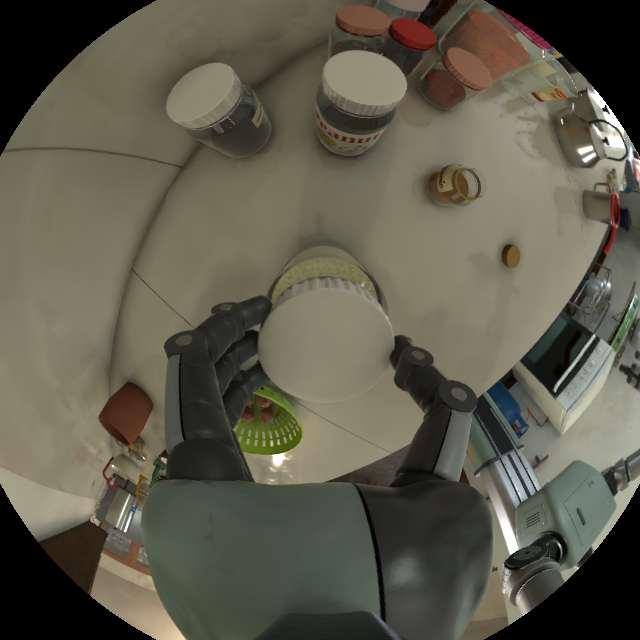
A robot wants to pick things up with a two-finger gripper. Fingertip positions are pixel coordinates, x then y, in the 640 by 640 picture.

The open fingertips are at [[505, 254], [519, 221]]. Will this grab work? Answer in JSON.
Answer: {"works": false, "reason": "finger_hits_object"}

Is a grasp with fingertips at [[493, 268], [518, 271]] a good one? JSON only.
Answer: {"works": false, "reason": "slips"}

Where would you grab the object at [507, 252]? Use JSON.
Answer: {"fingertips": [[505, 272], [512, 238]]}

